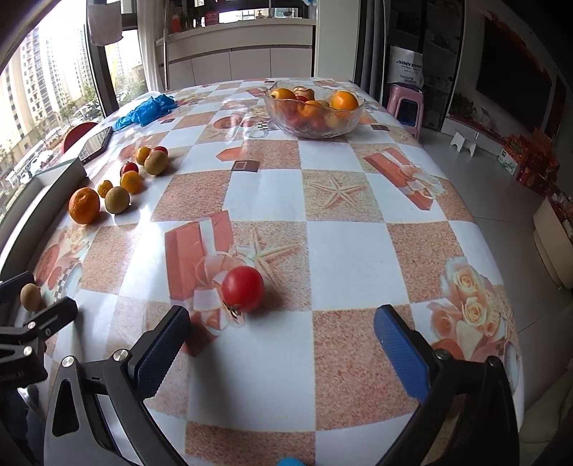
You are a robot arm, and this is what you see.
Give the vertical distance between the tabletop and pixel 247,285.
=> Relative to the tabletop, the height of pixel 247,285 is 18 mm.
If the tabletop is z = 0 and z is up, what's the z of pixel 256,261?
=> Pixel 256,261 is 0 mm above the tabletop.
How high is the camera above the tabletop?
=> The camera is 114 mm above the tabletop.
